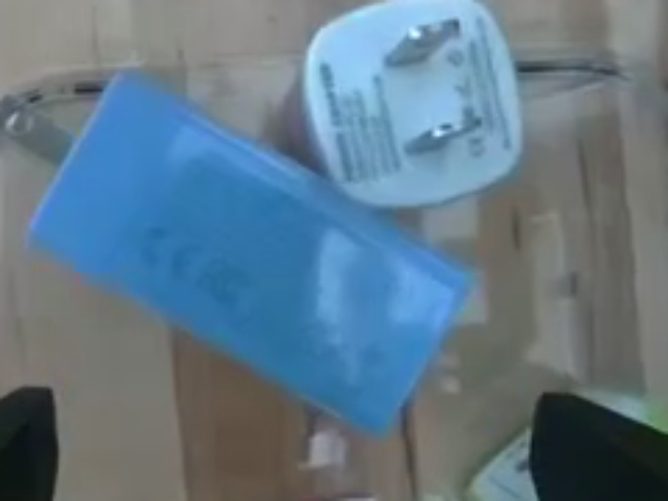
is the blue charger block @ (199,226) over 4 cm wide No.
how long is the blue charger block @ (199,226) close to 5.6 cm
